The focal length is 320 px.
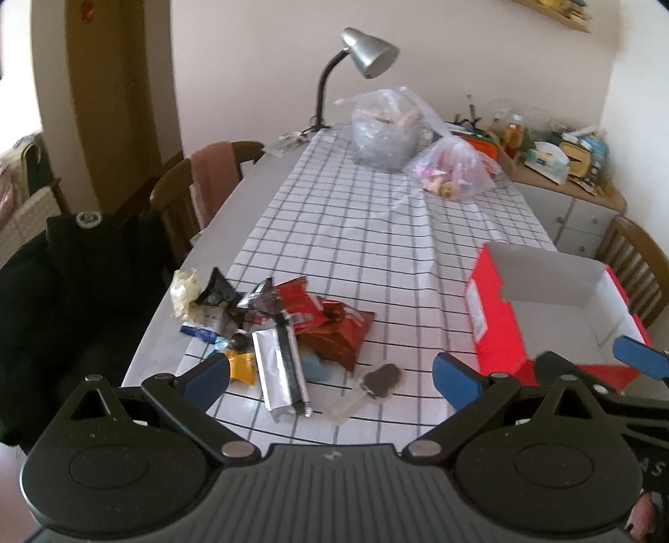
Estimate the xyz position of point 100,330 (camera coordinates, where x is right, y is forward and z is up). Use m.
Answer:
(-0.519, 0.556, -0.128)

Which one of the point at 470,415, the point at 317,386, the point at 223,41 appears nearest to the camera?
the point at 470,415

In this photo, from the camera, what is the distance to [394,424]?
0.325 meters

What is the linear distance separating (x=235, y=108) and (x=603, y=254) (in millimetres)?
1576

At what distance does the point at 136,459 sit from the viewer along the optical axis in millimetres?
48

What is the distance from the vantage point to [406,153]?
0.793 m

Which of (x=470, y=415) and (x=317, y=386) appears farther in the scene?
(x=317, y=386)

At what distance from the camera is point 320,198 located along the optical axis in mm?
696

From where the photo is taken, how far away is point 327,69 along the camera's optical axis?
2.784ft

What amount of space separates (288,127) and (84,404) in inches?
48.33

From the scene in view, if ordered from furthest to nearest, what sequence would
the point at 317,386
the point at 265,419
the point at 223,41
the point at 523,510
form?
the point at 223,41 → the point at 317,386 → the point at 265,419 → the point at 523,510

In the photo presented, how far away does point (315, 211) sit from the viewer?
65.3 centimetres

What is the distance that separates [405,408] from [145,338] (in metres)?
0.361

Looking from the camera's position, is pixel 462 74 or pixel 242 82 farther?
pixel 242 82

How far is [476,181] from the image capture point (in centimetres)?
69.3

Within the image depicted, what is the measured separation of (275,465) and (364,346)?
364 millimetres

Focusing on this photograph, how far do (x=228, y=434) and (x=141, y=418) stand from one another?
0.040 m

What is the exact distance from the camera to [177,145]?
100.88 inches

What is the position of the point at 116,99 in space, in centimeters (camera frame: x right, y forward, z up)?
(-160.1, 167.7, 128.3)

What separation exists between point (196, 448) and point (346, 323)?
322 millimetres

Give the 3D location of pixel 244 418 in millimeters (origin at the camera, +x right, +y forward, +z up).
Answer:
(-101, 320, -165)

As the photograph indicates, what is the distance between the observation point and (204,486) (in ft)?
0.148

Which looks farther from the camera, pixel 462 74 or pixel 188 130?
pixel 188 130
